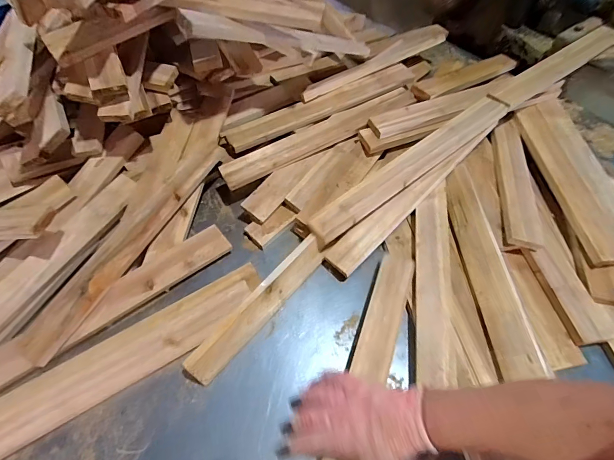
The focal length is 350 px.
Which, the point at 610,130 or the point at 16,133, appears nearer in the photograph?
the point at 16,133

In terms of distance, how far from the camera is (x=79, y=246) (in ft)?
2.241

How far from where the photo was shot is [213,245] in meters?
0.682

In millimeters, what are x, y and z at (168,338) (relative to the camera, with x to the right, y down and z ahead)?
(-234, 183, 579)

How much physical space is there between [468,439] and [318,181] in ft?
1.768

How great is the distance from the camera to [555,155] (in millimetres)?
786

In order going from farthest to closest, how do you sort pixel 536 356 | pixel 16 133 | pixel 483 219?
pixel 16 133
pixel 483 219
pixel 536 356

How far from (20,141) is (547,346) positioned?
3.773 ft

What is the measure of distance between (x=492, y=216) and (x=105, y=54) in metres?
0.802

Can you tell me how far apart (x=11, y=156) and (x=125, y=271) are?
370 mm

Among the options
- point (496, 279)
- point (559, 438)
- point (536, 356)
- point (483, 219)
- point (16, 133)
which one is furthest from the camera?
point (16, 133)

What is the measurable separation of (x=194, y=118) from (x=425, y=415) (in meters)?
0.750

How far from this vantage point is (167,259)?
25.47 inches

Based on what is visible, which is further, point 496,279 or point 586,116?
point 586,116

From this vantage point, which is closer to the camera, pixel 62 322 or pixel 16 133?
pixel 62 322

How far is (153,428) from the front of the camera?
0.542 m

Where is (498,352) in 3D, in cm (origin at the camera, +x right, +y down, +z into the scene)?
(31.5, 20.2, 57.0)

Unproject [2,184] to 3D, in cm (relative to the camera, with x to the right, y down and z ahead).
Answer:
(-65.2, -9.7, 73.8)

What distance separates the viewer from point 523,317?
1.841 feet

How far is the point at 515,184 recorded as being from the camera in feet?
2.425

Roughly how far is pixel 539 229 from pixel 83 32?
3.013 feet

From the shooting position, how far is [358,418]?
410 mm

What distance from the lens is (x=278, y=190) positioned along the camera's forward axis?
2.472 feet
